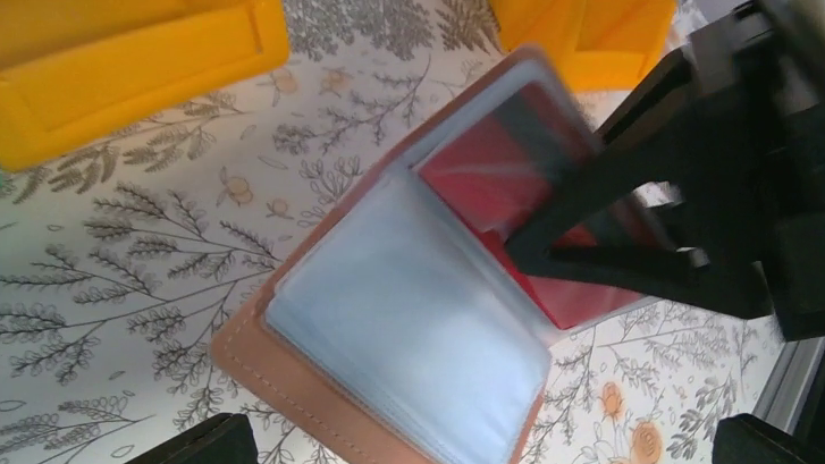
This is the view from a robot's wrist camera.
Q: Would you say the floral table cover at (x=148, y=226) is closer to the viewer than the orange bin at (x=599, y=32), or farther from the viewer?
A: closer
Q: Would reaching the red credit card require the gripper fingertips to move farther than 0.18 metres in a straight line? True or false?
A: false
Q: In terms of the image's left and right, which way does the floral table cover at (x=148, y=226) go to reach the orange bin at (x=599, y=32)?
A: right
Q: For reaching the red credit card, does the orange bin at (x=599, y=32) go up or down in the picture?
A: down
Q: Relative to where the floral table cover at (x=148, y=226) is in the frame, is the orange bin at (x=599, y=32) up or down?
A: up
